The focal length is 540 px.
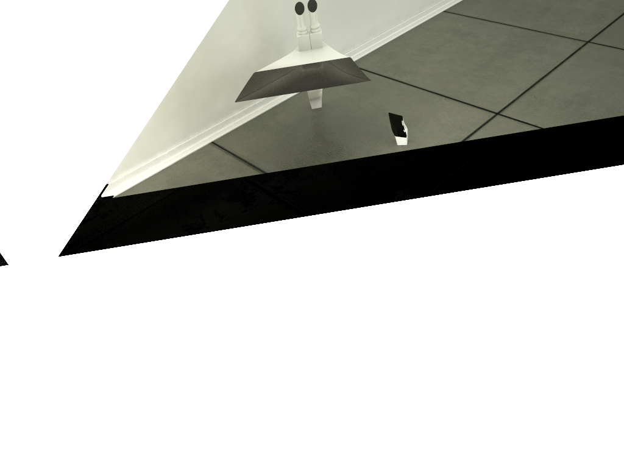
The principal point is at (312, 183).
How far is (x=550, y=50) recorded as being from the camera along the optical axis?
1860 mm

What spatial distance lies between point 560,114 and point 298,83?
758mm

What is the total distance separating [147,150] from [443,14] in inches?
53.7

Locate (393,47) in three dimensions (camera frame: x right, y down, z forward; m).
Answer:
(0.31, -0.51, 2.03)

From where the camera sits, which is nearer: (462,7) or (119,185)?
(119,185)

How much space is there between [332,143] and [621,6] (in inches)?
53.8

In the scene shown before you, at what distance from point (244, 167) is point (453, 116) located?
0.64 meters

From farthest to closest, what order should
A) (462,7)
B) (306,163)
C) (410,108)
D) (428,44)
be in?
(462,7), (428,44), (410,108), (306,163)

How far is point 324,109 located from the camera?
1.73 m

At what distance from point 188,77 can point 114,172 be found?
339mm

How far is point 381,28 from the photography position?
6.74 feet

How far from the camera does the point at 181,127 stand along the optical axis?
1.59m

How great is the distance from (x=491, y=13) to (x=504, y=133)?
2.88ft

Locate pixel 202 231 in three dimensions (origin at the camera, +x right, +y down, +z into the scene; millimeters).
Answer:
(-301, 134, 1480)

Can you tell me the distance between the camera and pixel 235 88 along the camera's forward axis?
167cm

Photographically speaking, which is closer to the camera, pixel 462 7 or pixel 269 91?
pixel 269 91

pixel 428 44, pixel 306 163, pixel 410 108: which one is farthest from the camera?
pixel 428 44

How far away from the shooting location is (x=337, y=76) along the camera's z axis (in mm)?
1559

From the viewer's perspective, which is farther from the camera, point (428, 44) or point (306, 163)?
point (428, 44)

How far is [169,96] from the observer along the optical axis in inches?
59.9

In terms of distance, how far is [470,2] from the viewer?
2.28 m

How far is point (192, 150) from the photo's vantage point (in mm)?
1615

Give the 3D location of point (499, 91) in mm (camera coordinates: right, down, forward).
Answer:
(588, -289, 1687)
